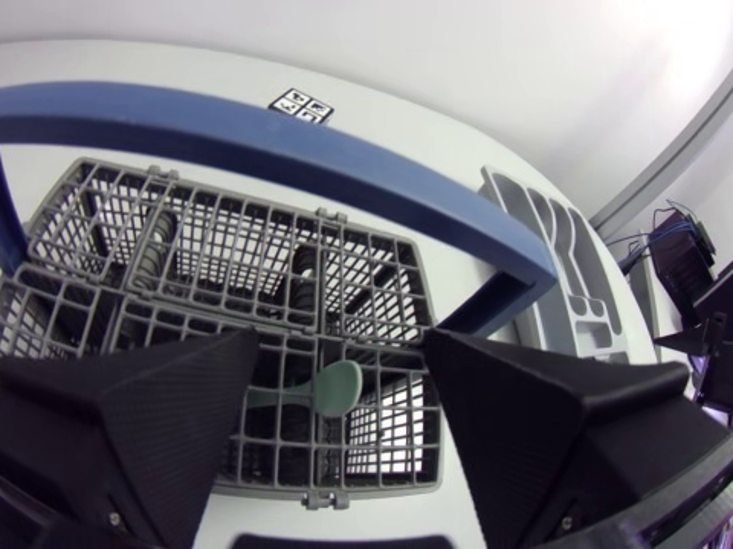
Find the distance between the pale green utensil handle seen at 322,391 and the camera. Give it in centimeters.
14.2
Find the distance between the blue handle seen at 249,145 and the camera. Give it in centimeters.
5.9
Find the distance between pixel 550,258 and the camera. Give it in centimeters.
10.9
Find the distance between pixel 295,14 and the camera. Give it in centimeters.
43.8
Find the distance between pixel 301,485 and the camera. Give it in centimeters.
12.1
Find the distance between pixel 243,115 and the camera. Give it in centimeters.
6.3
